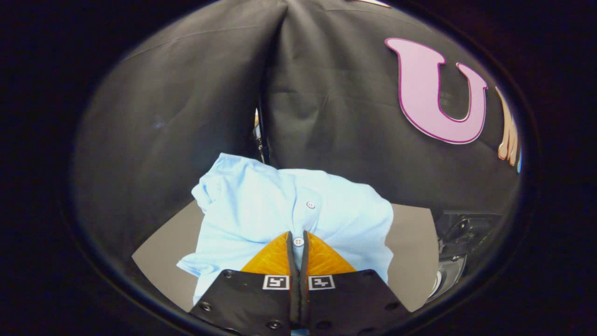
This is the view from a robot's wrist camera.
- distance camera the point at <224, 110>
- approx. 0.226 m
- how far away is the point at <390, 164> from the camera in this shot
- approx. 0.363 m
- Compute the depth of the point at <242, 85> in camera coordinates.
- approx. 0.224 m
